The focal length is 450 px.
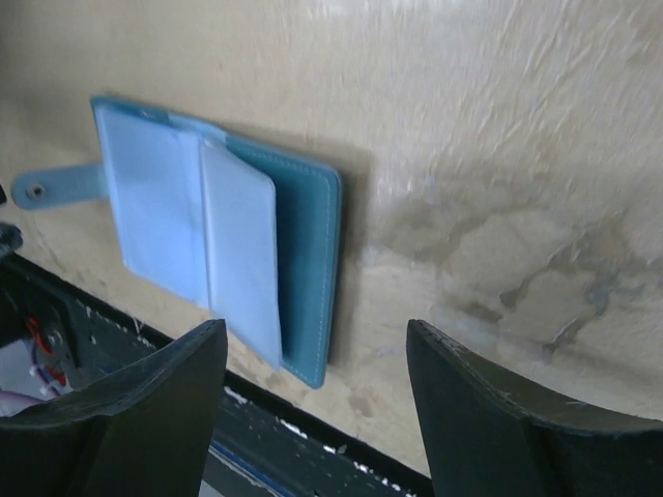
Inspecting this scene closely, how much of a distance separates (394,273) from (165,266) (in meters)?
0.138

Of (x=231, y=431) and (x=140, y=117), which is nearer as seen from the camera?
(x=140, y=117)

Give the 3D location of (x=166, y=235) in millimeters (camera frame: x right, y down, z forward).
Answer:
(-87, -7, 234)

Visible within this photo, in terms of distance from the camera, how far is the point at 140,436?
0.247 ft

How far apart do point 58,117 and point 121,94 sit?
0.078 meters

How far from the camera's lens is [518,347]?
0.151m

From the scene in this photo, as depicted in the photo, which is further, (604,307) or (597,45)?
(604,307)

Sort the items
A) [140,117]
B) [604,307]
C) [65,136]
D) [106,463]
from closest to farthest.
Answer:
[106,463] < [604,307] < [140,117] < [65,136]

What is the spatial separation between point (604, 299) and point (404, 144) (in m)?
0.075

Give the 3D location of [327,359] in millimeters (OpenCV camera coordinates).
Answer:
(-2, 52, 211)

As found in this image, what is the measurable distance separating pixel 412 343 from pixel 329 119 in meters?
0.082

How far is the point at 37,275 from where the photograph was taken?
40.2 cm

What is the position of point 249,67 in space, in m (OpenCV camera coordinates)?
(-0.032, -0.069, 0.172)

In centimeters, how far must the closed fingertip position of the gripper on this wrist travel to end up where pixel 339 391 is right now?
8.0

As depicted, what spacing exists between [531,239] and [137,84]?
19.0 cm

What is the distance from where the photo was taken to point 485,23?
0.120m

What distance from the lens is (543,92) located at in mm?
119

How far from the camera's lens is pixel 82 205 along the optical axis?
0.299 meters

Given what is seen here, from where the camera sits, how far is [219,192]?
0.630 ft

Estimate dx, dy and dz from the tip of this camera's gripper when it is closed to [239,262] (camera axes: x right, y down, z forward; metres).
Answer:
(-0.035, -0.022, 0.049)

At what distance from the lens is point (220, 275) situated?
0.216 metres

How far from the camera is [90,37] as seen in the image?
0.730 ft

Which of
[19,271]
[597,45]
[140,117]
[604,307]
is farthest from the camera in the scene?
[19,271]

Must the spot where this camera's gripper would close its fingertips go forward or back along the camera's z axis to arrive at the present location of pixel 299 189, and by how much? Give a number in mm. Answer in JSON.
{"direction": "forward", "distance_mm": 20}

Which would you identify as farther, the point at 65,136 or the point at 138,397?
the point at 65,136

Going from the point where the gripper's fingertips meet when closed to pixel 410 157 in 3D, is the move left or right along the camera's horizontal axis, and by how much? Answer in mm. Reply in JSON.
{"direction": "right", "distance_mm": 31}
